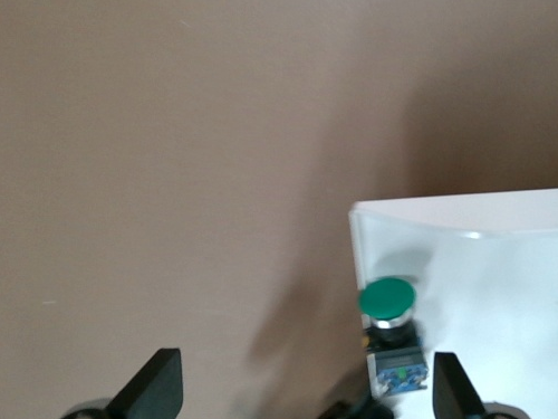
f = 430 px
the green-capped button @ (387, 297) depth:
28.8 cm.
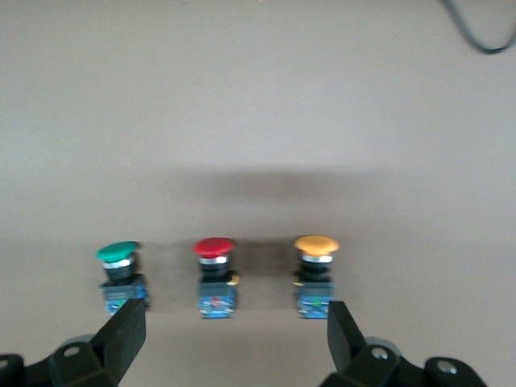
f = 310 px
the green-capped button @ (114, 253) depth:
31.2 cm.
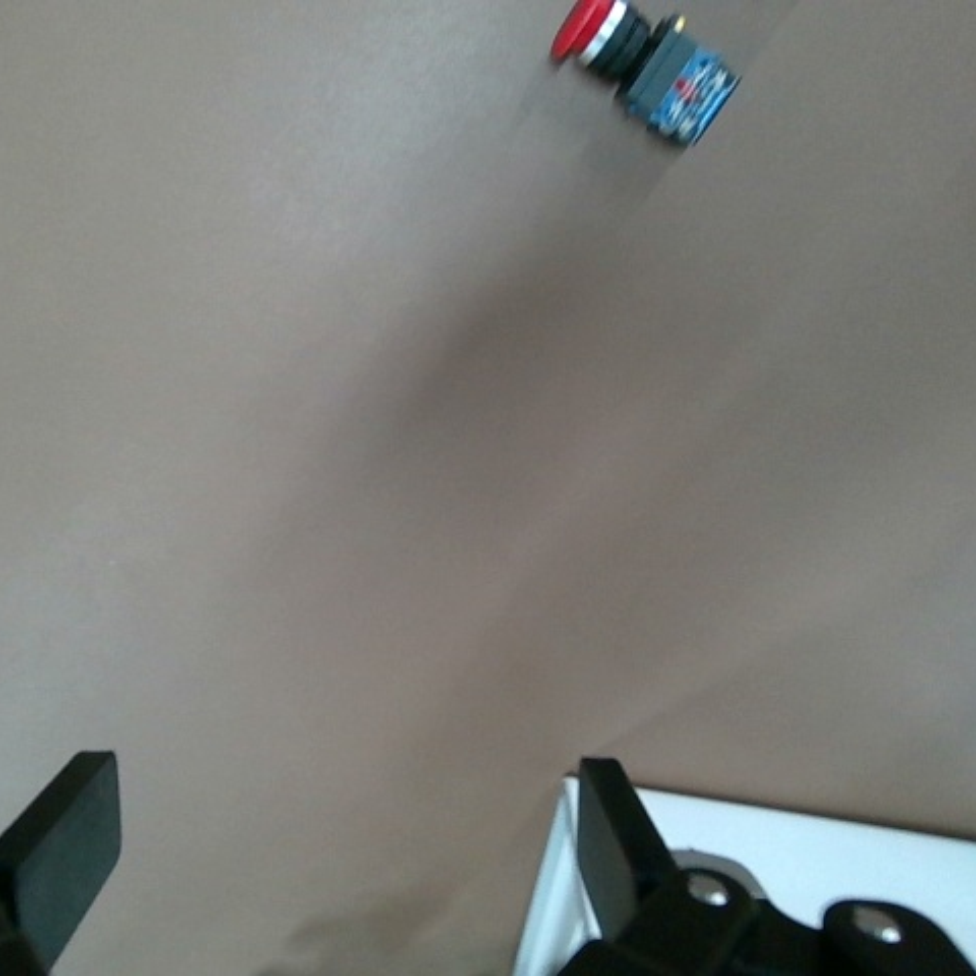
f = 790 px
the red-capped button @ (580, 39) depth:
34.1 cm.
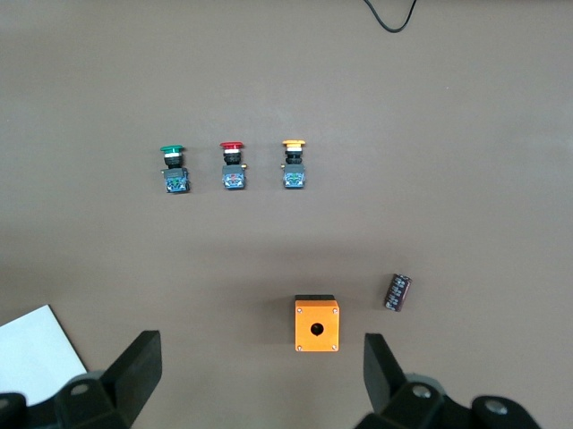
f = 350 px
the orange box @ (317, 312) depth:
57.4 cm.
